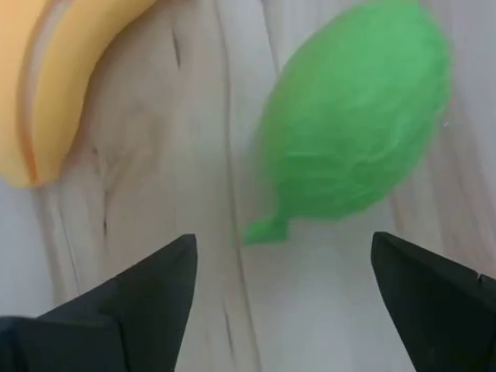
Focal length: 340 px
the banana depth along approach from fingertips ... 8mm
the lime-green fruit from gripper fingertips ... 49mm
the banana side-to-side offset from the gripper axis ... 74mm left
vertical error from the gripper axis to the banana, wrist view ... 61mm up
